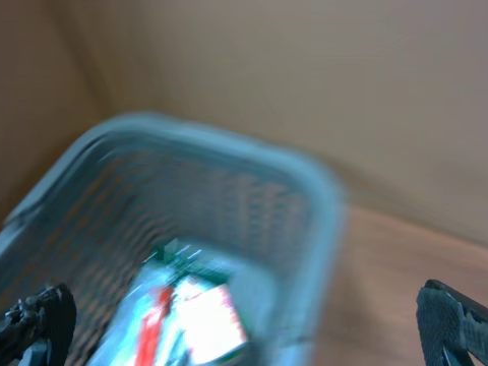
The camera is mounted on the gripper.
forward reach from the gripper tips to the basket at x=316, y=203: 24.2 cm
side offset from the fingertips to the basket at x=316, y=203: Right by 7.6 cm
